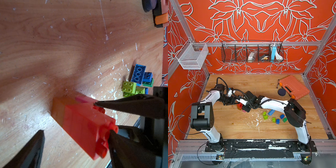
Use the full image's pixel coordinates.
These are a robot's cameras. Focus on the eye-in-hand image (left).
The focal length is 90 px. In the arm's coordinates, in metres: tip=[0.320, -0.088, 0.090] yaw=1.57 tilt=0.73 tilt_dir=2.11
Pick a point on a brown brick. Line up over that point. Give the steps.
Brown brick: pixel (59, 110)
Spot straight below the gripper: (47, 109)
Error right in the picture ≈ 0.011 m
Error up in the picture ≈ 0.003 m
Picture right, in the arm's axes = (cos(yaw), sin(yaw)) = (cos(1.57), sin(1.57)) = (0.001, 1.000)
Picture up, in the arm's axes = (-sin(yaw), cos(yaw)) = (-1.000, 0.001)
Move = error right × picture right + error up × picture up = 0.011 × (0.001, 1.000) + 0.003 × (-1.000, 0.001) = (-0.003, 0.011) m
New position = tip + move = (0.320, -0.088) + (-0.003, 0.011) = (0.317, -0.077) m
Distance to move = √((-0.003)² + 0.011²) = 0.011 m
Lined up already (within 0.02 m)? 0.011 < 0.02, so yes
